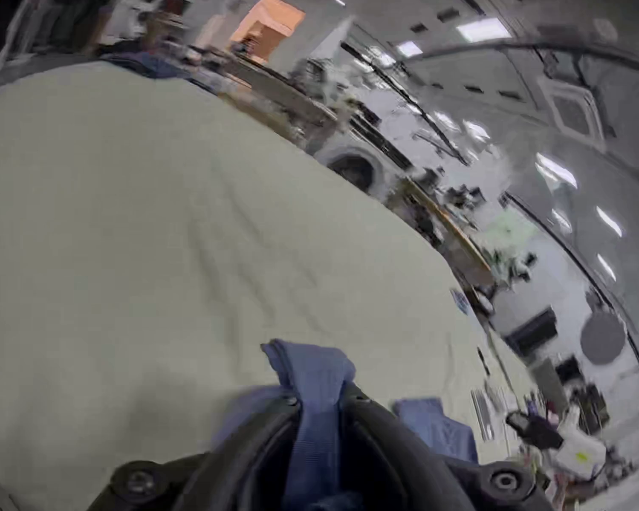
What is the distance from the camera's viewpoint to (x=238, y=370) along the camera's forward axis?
0.233m

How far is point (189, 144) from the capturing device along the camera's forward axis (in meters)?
0.464

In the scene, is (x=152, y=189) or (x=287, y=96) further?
(x=287, y=96)

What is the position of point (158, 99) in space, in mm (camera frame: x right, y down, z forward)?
(-458, -463, 508)

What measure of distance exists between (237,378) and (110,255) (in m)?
0.199

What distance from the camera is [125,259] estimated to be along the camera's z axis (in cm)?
21.7

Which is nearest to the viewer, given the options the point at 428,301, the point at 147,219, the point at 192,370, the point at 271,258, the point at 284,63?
the point at 192,370

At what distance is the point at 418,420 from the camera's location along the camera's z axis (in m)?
0.348

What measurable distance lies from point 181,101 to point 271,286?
2.325 feet

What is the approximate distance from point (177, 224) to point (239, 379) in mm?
224

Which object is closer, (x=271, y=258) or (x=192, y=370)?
(x=192, y=370)

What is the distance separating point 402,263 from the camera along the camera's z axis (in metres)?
0.884

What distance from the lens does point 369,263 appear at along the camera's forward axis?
2.192ft

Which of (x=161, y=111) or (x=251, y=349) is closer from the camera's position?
(x=251, y=349)

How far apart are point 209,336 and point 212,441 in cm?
11.2

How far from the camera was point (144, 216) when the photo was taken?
0.891 ft

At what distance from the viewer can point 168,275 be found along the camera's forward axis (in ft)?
0.813

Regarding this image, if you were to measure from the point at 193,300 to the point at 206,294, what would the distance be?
0.021 metres

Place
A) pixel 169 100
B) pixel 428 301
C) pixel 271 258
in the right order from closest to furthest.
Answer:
pixel 271 258 < pixel 169 100 < pixel 428 301

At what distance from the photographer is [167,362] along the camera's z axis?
188 millimetres

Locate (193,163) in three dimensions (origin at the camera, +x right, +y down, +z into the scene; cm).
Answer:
(-24.9, -18.7, 42.5)

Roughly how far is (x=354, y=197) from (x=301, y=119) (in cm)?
81.8

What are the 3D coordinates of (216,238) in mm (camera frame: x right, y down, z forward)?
(-154, -28, 342)
